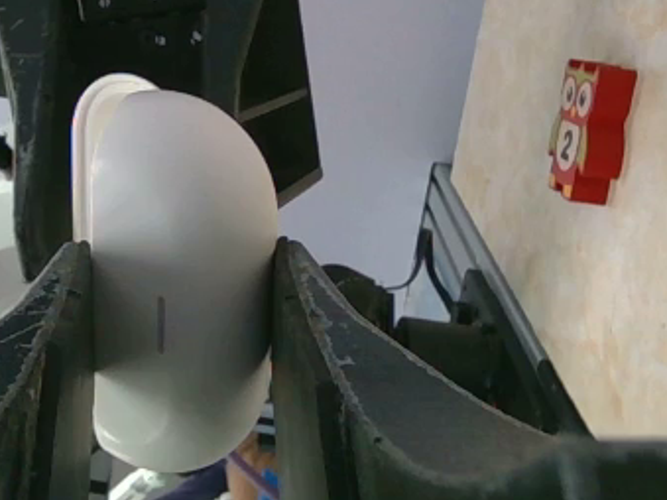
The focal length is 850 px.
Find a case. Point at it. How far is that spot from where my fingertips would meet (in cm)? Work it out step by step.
Where the fingertips would meet: pixel (192, 257), depth ~ 14.9 cm
Case: pixel (178, 254), depth ~ 12.7 cm
Ahead = object depth - fingertip depth = 12.7 - 14.9 = -2.2 cm
Right of the fingertips ~ -0.2 cm
Down from the fingertips ~ -0.3 cm
Distance = sqrt(ahead**2 + right**2 + down**2) = sqrt((-2.2)**2 + (-0.2)**2 + (-0.3)**2) = 2.2 cm
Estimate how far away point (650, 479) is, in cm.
3.3
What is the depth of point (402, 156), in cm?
82.4
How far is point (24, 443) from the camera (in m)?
0.066
